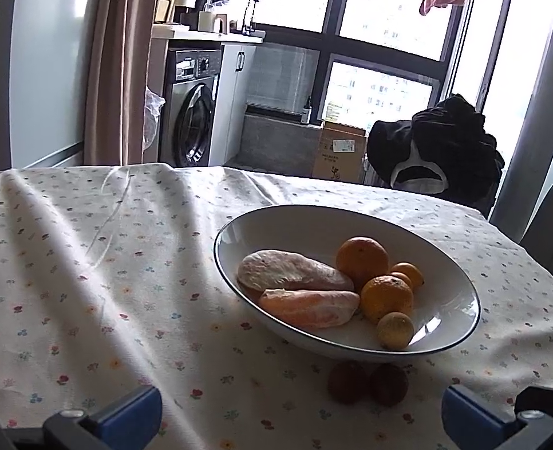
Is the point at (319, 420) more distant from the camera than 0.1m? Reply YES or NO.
YES
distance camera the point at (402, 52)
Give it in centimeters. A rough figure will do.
262cm
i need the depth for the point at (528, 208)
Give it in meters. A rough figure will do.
1.25m
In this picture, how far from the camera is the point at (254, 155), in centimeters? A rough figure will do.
300cm
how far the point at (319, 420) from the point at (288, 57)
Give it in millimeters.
2900mm
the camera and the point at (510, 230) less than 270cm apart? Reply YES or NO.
YES
